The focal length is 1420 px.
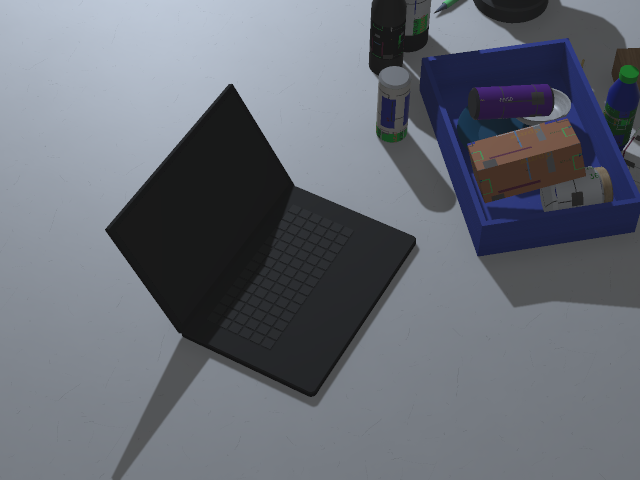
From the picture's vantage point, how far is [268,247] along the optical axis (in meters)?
2.220

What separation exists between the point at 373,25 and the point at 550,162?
1.392ft

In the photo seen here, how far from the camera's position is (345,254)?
2.214m

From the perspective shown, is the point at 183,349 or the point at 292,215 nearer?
the point at 183,349

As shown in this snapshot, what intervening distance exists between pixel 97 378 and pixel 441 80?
0.807 metres

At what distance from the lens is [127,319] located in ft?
7.041

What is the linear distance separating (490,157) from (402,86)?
0.636 ft

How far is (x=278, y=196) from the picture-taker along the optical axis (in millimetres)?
2276

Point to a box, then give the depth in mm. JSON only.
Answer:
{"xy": [526, 159], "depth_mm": 2180}

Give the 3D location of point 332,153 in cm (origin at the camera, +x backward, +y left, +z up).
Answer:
(-236.6, -2.1, 14.5)

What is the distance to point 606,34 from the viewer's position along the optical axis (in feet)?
8.386

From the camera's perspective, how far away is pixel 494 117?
7.603ft

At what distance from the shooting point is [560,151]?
2.178 meters

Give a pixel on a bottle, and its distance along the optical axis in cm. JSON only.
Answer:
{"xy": [622, 105], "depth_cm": 228.7}

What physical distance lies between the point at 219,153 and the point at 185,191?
0.094 metres

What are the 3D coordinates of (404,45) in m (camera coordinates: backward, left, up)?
(-2.511, -0.150, 0.345)

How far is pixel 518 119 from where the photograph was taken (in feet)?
7.730

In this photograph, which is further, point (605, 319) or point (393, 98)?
point (393, 98)

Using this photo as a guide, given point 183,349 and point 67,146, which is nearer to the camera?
point 183,349
